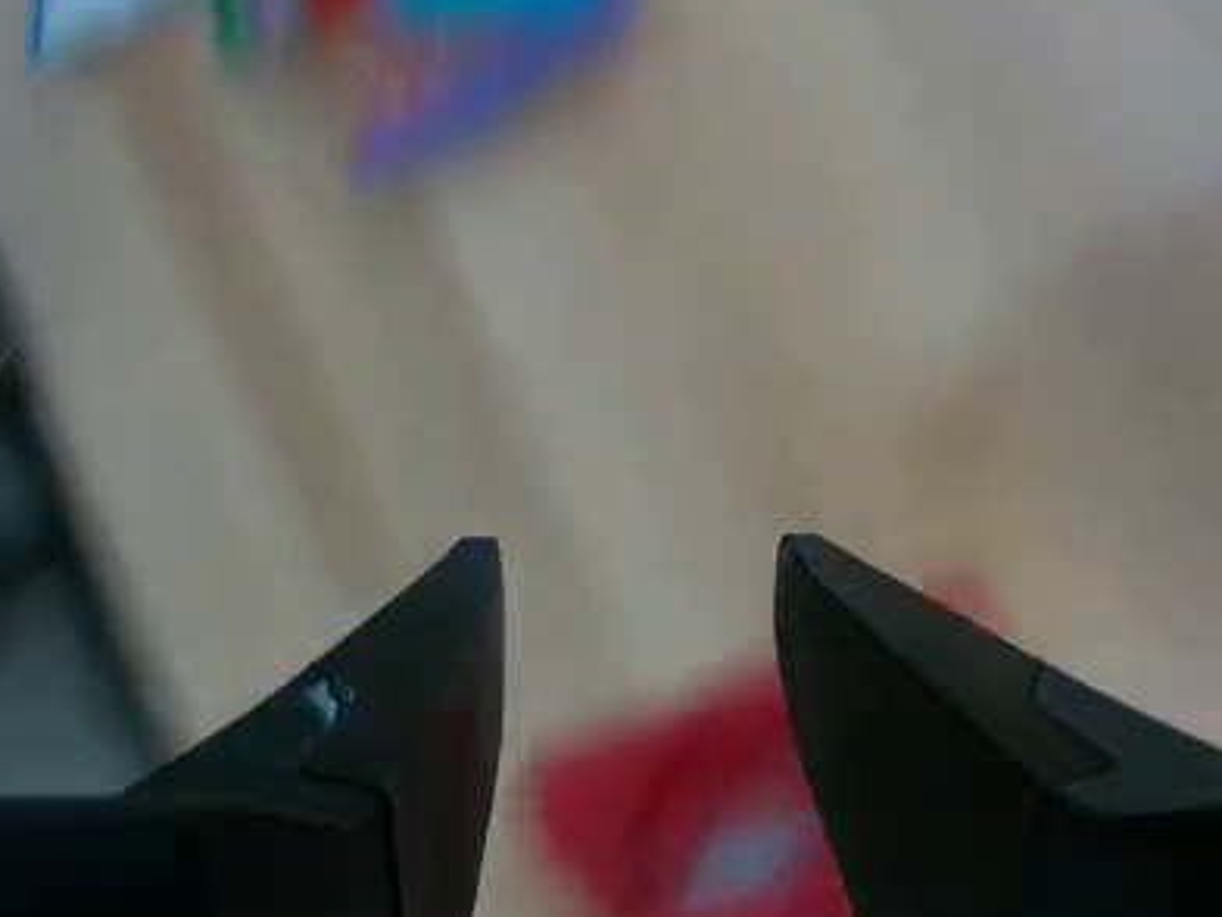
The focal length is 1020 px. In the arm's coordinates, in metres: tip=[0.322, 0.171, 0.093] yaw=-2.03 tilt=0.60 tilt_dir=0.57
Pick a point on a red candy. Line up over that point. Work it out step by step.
Red candy: at (702, 796)
Spot straight below the gripper: (883, 492)
Error right in the picture ~ -0.032 m
Error up in the picture ~ -0.063 m
Picture right, in the arm's axes = (cos(yaw), sin(yaw)) = (cos(-2.03), sin(-2.03)) = (-0.443, -0.896)
Picture up, in the arm's axes = (-sin(yaw), cos(yaw)) = (0.896, -0.443)
Move = error right * picture right + error up * picture up = -0.032 * (-0.443, -0.896) + (-0.063) * (0.896, -0.443) = (-0.042, 0.057) m
New position = tip + move = (0.322, 0.171) + (-0.042, 0.057) = (0.280, 0.228) m
Length of the move = sqrt((-0.042)**2 + 0.057**2) = 0.071 m
Lined up to begin with (within 0.02 m)? 0.071 >= 0.02, so no
